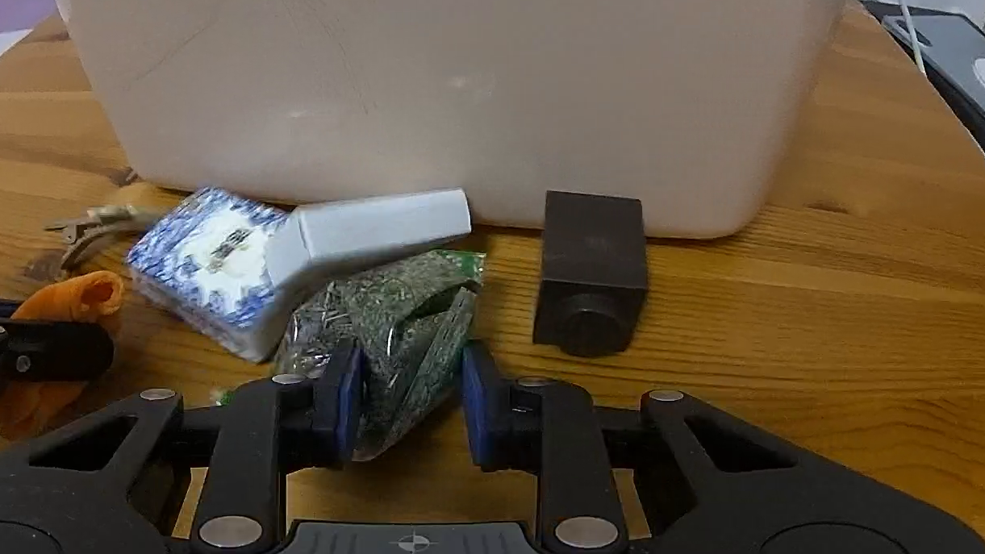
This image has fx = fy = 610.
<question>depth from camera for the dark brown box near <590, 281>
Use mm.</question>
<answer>164 mm</answer>
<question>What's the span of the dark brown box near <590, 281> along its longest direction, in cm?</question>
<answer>5 cm</answer>
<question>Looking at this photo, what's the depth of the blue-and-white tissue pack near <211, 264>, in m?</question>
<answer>0.19 m</answer>
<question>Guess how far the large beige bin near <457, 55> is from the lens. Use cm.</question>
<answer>16 cm</answer>
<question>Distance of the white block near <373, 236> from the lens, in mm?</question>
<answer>178 mm</answer>
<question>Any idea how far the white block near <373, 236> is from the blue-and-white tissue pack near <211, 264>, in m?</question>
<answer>0.06 m</answer>
